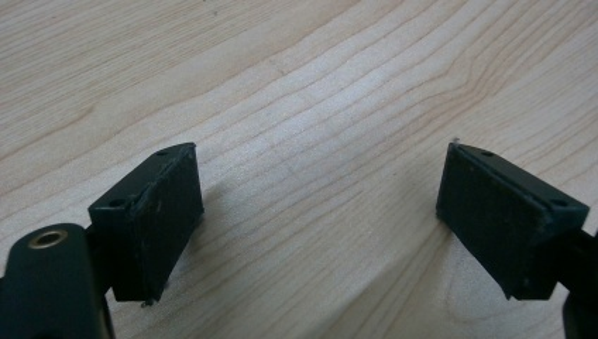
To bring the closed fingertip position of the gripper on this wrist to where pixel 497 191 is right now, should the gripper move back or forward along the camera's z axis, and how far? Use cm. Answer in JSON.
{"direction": "back", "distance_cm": 3.6}

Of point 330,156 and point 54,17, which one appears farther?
point 54,17

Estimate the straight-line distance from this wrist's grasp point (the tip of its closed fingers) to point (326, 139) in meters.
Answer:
0.01

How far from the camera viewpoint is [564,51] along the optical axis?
0.13 metres

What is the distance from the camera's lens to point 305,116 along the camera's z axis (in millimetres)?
121

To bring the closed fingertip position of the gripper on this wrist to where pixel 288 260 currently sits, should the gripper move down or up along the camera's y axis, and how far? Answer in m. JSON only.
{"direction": "down", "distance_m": 0.028}

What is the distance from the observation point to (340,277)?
0.10m

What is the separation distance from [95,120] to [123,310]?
0.236 ft

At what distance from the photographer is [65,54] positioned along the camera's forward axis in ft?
0.43

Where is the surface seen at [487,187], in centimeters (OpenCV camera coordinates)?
(4.8, 0.4, 7.8)

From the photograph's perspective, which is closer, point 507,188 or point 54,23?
point 507,188

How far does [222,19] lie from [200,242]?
0.10 m

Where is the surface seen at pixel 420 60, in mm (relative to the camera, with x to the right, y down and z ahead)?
(52, -47, 130)

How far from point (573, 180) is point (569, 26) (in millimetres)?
78

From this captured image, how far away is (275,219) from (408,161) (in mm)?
53

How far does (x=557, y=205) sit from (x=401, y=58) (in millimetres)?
87

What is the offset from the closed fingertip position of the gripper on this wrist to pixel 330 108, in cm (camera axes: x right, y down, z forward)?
(0.3, -2.7, 1.2)

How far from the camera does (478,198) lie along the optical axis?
0.268ft

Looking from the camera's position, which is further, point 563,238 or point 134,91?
point 134,91

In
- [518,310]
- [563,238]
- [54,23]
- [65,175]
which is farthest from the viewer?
[54,23]

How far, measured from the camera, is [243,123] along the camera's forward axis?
11.8 centimetres

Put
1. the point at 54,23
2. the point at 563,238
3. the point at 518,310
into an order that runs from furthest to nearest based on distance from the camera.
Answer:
the point at 54,23, the point at 518,310, the point at 563,238

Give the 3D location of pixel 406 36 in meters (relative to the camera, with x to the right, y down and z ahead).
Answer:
(0.048, -0.059, 0.136)

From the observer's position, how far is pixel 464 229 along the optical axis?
0.287ft

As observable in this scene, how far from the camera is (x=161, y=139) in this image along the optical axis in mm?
116

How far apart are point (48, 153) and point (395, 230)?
131 mm

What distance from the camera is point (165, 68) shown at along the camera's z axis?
0.13m
